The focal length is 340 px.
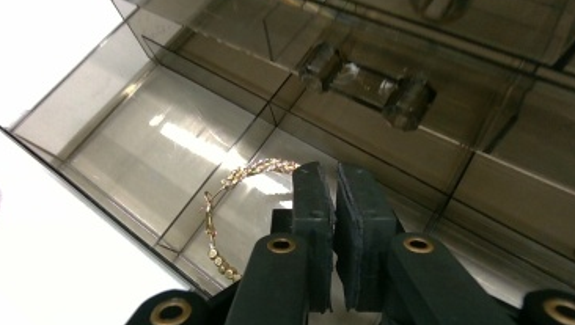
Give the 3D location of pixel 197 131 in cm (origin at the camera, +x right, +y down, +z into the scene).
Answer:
(-4.0, -1.4, 15.3)

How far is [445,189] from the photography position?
125 millimetres

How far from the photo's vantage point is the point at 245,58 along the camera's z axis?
166 millimetres

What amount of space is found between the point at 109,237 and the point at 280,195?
7.0 cm

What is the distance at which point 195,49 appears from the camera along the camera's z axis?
17.4 cm

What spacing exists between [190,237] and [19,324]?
0.07 meters

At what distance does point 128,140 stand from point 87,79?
29 mm

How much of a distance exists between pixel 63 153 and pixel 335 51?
0.424ft

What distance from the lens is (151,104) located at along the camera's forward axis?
163 millimetres

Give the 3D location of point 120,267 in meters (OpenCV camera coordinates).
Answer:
(-0.063, 0.040, 0.130)

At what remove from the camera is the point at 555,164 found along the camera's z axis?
0.257 feet

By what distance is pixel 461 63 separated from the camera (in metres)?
0.07

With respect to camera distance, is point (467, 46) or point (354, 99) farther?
point (354, 99)

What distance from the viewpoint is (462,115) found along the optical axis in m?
0.08

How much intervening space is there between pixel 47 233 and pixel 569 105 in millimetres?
176

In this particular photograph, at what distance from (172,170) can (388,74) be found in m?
0.10

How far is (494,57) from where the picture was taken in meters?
0.07

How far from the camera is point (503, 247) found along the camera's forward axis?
0.11 m

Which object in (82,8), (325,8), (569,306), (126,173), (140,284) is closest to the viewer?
(569,306)

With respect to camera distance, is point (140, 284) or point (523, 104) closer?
point (523, 104)

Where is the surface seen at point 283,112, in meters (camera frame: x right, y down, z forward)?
(-0.002, -0.021, 0.146)

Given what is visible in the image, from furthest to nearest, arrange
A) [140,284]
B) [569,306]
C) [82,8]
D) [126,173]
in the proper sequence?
[82,8] → [126,173] → [140,284] → [569,306]

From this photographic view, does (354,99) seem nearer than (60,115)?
Yes
